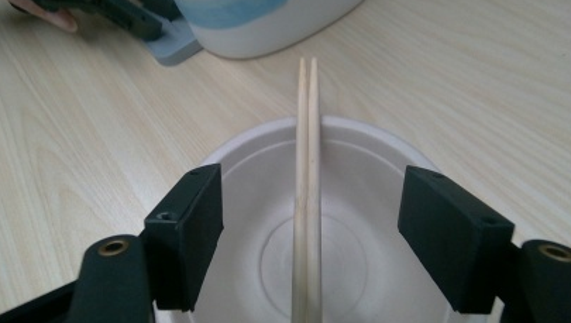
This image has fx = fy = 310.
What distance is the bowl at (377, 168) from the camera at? 15.2 centimeters
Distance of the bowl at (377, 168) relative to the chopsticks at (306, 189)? 4.2 centimeters
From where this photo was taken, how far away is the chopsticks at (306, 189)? 13.2 centimeters
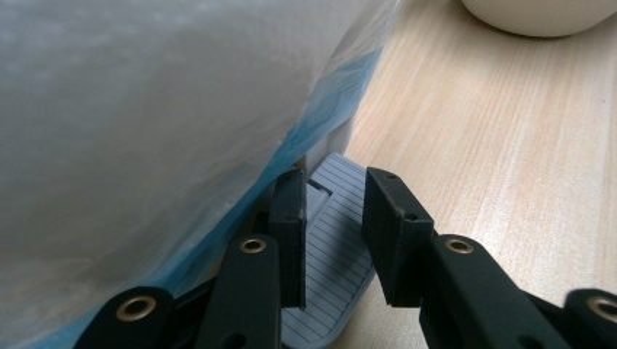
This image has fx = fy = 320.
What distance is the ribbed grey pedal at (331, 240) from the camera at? 9.7 centimeters
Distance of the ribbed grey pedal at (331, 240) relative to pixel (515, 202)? 8.3 centimeters
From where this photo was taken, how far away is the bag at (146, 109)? 4.2 centimeters
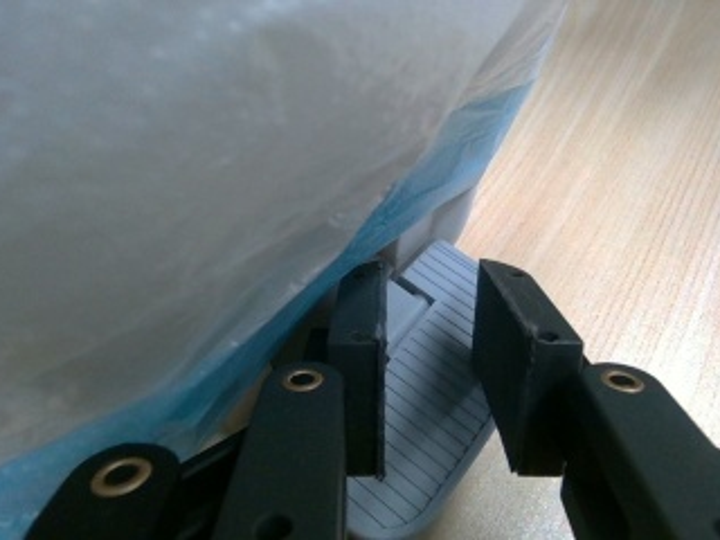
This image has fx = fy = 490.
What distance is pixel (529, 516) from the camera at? 10.0 centimeters
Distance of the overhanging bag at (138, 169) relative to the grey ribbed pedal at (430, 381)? 6.9 centimeters
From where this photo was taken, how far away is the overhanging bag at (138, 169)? 4.1 centimeters
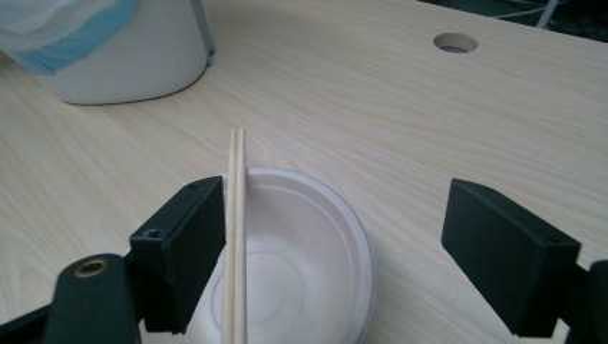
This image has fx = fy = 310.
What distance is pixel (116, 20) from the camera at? 26.4 centimeters
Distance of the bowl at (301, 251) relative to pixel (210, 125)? 16.2 centimeters
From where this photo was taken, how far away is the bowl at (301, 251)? 20.6 centimeters
